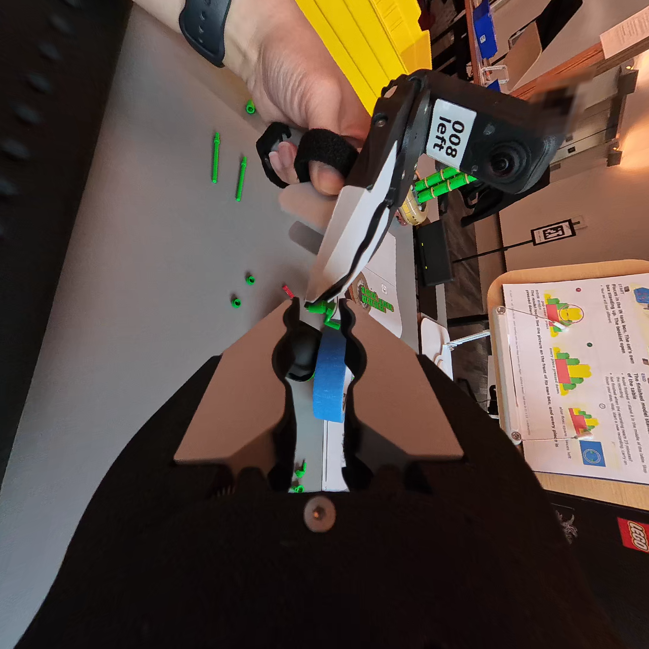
> Any idea how far the surface at [132, 278] is from the surface at [436, 332], in cm?
55.5
> If I drew a straight line from the surface at [640, 418] to the surface at [551, 499], how long would it be, in cm?
17.7
> depth of the surface at [644, 476]
Answer in cm.
34.7
> Looking at this photo, what's the depth of the surface at [65, 368], in cm?
15.1
> Need to know if the surface at [325, 53] is further from the camera than the surface at [436, 332]. Reply YES or NO.
NO
> If I'm looking through this camera, how far away is the surface at [551, 499], in cm?
32.1
